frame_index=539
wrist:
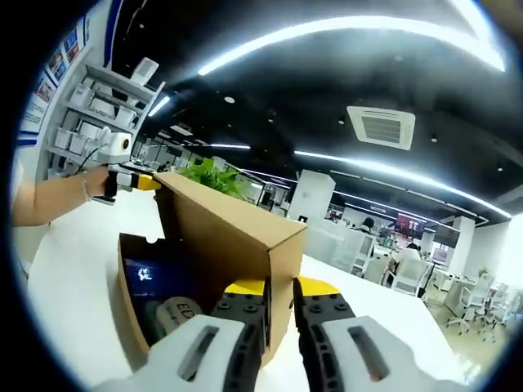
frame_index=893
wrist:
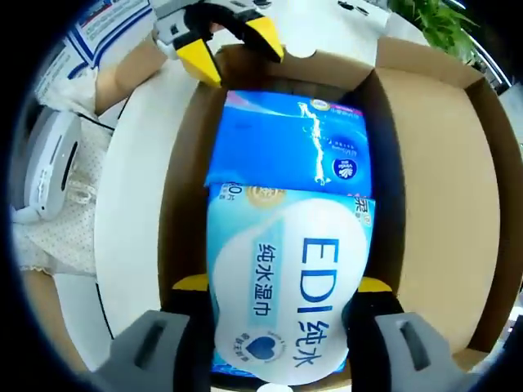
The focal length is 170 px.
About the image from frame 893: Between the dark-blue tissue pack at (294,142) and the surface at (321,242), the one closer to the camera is the surface at (321,242).
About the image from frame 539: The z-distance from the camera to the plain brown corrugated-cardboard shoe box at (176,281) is 0.23 meters.
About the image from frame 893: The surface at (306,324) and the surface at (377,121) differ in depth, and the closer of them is the surface at (306,324).
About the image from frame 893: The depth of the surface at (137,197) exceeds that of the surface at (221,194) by 0.10 meters.
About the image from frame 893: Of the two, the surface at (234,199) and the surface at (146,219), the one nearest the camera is the surface at (234,199).
